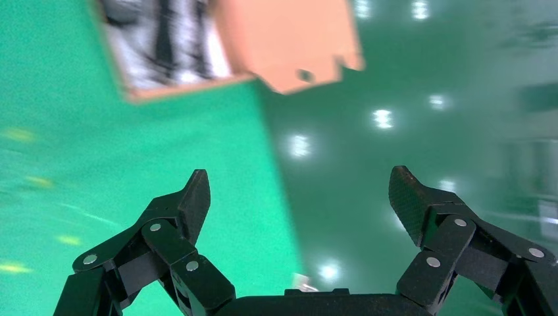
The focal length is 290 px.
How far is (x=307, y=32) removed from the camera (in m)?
0.477

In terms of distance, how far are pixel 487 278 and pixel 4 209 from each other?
0.441 m

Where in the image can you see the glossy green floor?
(408, 131)

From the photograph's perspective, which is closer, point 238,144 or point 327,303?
point 327,303

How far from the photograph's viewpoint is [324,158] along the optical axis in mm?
584

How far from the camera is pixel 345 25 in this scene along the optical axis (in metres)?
0.522

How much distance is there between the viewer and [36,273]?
1.090 feet

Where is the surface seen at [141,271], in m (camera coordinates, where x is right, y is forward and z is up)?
(-0.048, 0.098, -0.038)

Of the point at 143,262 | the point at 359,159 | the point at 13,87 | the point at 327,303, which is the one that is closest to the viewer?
the point at 327,303

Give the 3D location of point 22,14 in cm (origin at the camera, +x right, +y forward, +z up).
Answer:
(-30.2, 33.3, 17.2)

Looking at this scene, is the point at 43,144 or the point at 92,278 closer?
the point at 92,278

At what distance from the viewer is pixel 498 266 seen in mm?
92

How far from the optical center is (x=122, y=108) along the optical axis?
1.270 ft

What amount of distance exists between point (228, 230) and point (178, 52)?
0.286 m

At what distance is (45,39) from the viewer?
0.344 m

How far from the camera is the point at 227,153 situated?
470mm

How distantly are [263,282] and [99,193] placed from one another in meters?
0.297

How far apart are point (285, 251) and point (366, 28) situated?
50.3 cm
